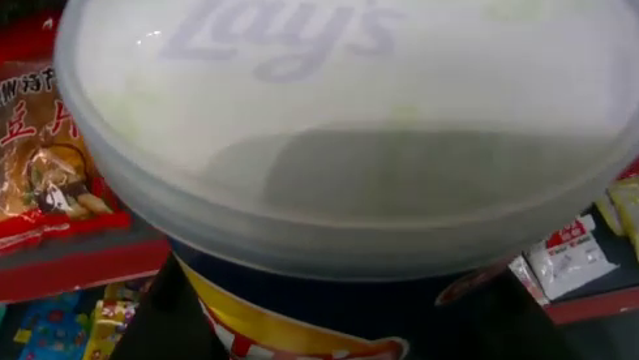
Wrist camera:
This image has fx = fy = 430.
Prompt: How far from the camera would you say the point at (58,255) is, in centimetres? Answer in a sentence.
Response: The depth is 42.0 centimeters.

Prompt: The point at (73,138) from the point at (609,265), distance, in centimetres? Answer in a sentence.
Response: It comes to 87.5 centimeters.

Prompt: When you look at this photo, can you tell me which of the two, the point at (38,47) or the point at (44,352), is positioned farther away from the camera that took it? Answer in a sentence.
Response: The point at (44,352), it's more distant.

Prompt: What's the straight distance from the point at (44,352) over to the point at (626,342), in centimetres? Tell me briefly.
Response: 133.6 centimeters

Prompt: what's the real distance the point at (17,251) to the point at (38,47)
[centimetres] Tell me briefly.
Response: About 22.9 centimeters, straight-line.

Prompt: Compare the point at (626,342) with the point at (609,265): which one is closer to the camera? Answer in a sentence.
Response: The point at (609,265) is closest.

